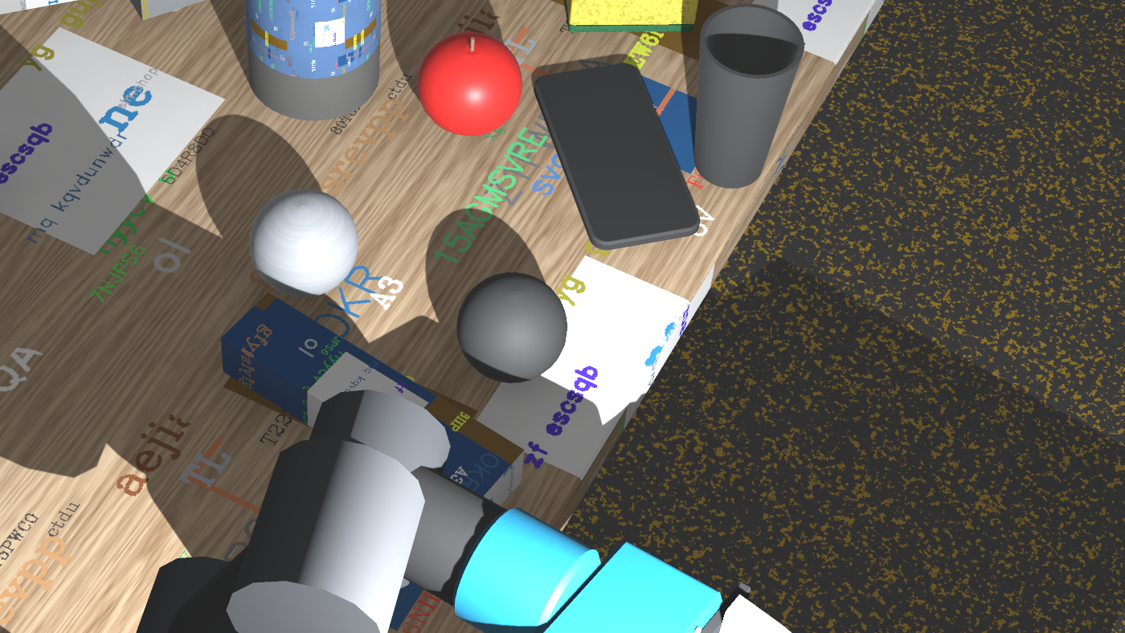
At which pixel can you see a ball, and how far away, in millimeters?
(303, 242), 1429 millimeters

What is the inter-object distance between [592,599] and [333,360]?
1.151 feet

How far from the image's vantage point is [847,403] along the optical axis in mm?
2336

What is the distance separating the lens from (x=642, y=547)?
2.21 m

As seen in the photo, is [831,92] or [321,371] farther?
[831,92]

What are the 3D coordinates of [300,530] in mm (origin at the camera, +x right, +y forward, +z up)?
(-109, 991, -89)

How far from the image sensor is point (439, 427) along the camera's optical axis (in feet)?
3.81

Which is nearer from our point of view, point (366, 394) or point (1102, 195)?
point (366, 394)

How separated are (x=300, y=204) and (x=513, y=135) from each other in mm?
194

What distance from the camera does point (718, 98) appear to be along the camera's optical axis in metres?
1.49

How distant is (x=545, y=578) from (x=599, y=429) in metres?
0.34

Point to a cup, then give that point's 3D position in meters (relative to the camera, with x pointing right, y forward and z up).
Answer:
(739, 98), at (0.110, 1.483, 0.136)

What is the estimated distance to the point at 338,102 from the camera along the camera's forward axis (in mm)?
1562

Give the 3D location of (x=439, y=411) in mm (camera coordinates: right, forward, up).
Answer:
(-72, 1389, -56)

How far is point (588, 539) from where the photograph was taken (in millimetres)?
2216

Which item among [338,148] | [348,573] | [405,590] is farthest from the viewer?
[338,148]

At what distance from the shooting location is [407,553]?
3.358 ft

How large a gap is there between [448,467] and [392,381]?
69mm

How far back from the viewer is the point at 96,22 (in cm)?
161.0
